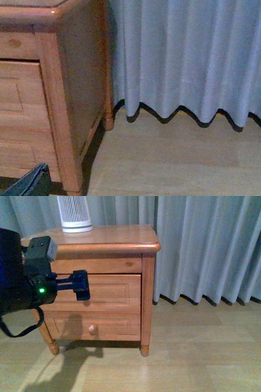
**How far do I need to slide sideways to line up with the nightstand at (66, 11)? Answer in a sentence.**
Centering the tool tip on the nightstand at (66, 11) calls for a sideways translation of 13cm to the left.

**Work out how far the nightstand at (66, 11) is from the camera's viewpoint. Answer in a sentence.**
From where the picture was taken, the nightstand at (66, 11) is about 47cm away.

